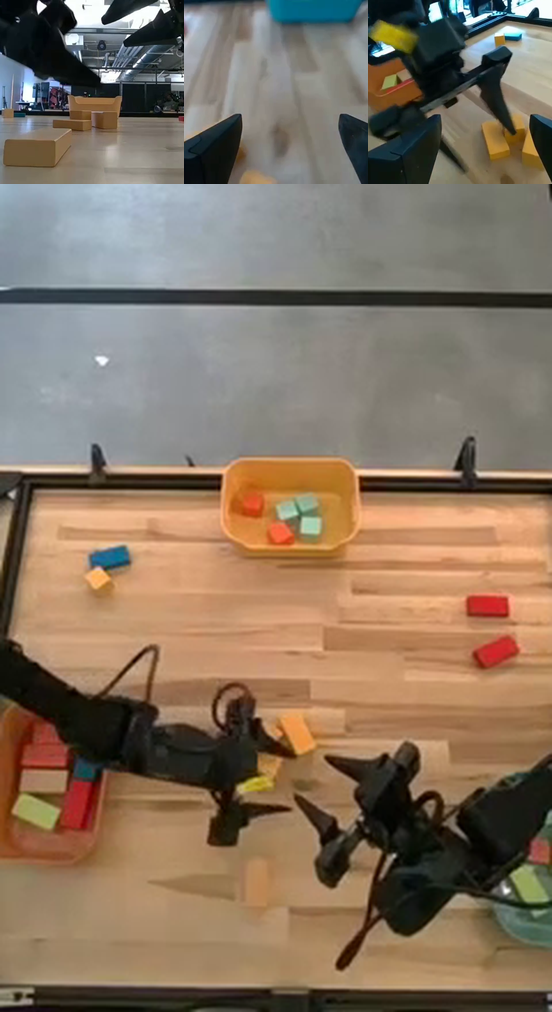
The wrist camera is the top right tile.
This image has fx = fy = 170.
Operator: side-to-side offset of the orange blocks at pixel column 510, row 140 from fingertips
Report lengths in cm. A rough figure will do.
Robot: 5 cm to the right
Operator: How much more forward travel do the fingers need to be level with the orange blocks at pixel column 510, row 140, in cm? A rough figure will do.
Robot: 11 cm
